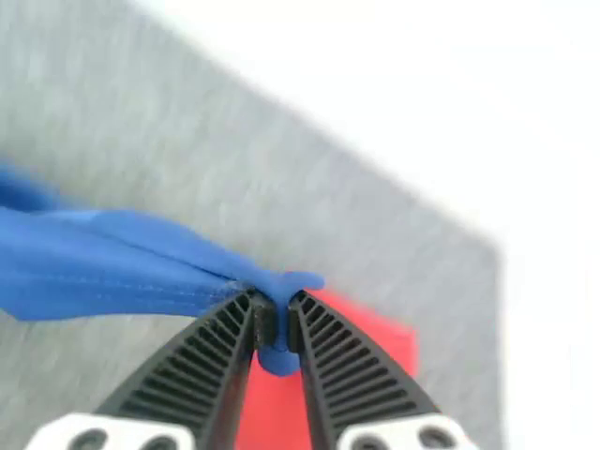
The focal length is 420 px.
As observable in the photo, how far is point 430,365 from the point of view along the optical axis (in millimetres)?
502

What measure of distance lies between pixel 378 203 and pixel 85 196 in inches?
13.28

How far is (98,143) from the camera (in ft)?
1.267

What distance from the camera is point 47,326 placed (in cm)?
31.8

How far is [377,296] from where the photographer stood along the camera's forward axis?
0.496m

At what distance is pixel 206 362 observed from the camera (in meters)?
0.095

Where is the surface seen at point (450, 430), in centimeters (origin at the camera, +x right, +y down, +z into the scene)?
(2.4, 3.5, 7.2)

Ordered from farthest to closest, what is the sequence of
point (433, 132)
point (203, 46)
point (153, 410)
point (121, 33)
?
point (433, 132)
point (203, 46)
point (121, 33)
point (153, 410)

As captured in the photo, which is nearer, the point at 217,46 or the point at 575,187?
the point at 217,46

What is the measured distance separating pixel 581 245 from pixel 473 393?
290mm

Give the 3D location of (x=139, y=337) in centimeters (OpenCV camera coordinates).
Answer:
(-14.0, 9.2, 34.9)

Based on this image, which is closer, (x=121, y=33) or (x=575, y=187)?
(x=121, y=33)

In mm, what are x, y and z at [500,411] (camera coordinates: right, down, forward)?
(240, 233, 534)

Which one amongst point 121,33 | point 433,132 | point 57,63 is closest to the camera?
point 57,63

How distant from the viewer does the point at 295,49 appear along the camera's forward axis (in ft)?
1.718

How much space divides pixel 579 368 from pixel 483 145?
0.351 metres

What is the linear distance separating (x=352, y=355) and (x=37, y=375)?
0.302 meters

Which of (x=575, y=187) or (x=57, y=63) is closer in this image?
(x=57, y=63)

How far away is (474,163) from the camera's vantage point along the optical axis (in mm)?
601

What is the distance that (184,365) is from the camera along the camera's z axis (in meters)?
0.092

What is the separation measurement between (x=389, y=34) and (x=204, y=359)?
0.483 metres

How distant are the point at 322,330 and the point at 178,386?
4.2cm

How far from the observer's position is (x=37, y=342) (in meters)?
0.312
